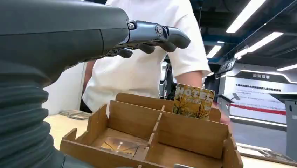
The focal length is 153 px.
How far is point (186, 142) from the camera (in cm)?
22.9
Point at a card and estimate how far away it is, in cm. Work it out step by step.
Pixel: (193, 101)
Edge pixels: (174, 97), (211, 106)
Span in pixels = √((211 - 174)² + (106 - 97)²) = 38 px
Actual span ≈ 5.4 cm
Depth = focal length × actual span / span in pixels = 153 × 5.4 / 38 = 21.7 cm
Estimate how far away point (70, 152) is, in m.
0.174
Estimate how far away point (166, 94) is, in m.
2.339
